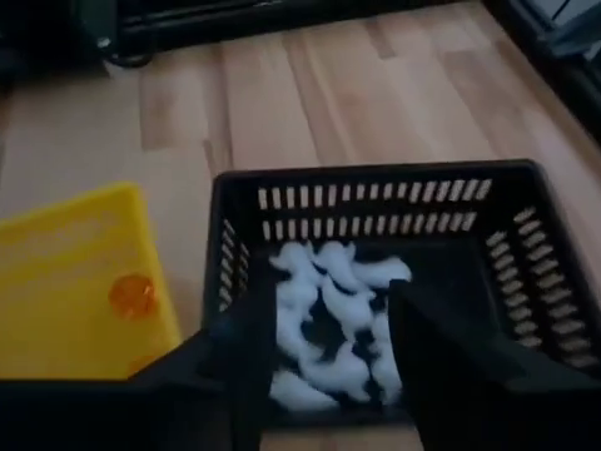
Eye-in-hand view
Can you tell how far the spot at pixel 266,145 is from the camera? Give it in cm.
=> 27.2 cm
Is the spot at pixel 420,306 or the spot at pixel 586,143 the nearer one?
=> The spot at pixel 420,306
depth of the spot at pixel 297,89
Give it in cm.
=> 30.0 cm
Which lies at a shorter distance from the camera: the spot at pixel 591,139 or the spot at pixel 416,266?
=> The spot at pixel 416,266
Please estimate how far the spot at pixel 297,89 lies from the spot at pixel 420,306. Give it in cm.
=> 24.5 cm
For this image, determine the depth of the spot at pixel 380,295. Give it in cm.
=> 20.8 cm
